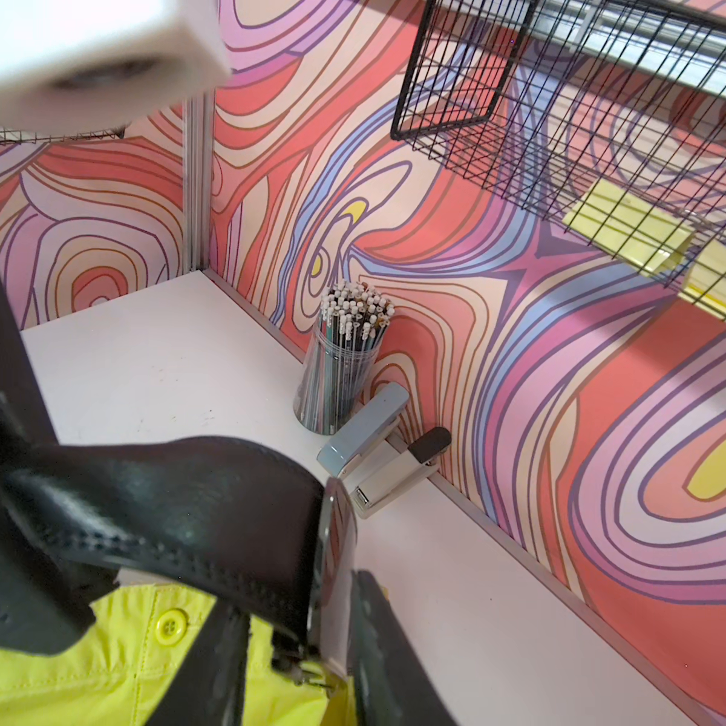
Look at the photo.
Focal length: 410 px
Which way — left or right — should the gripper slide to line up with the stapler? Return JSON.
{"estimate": "right"}
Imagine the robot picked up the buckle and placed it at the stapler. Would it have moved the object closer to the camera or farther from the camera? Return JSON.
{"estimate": "farther"}
